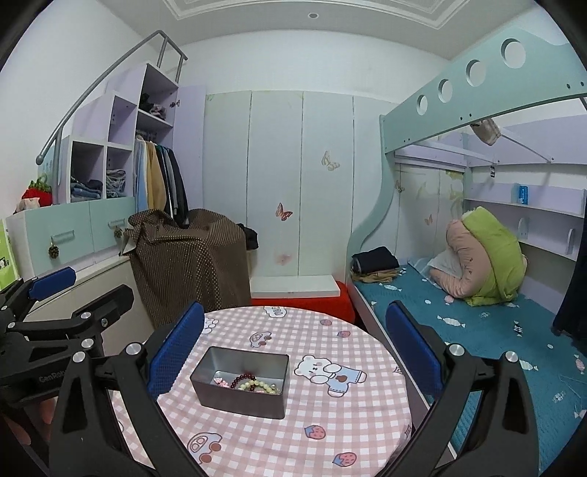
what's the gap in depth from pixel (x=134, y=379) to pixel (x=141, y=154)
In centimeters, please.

About 99.2 cm.

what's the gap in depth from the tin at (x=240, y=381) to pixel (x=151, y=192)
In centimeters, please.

About 77.0 cm.

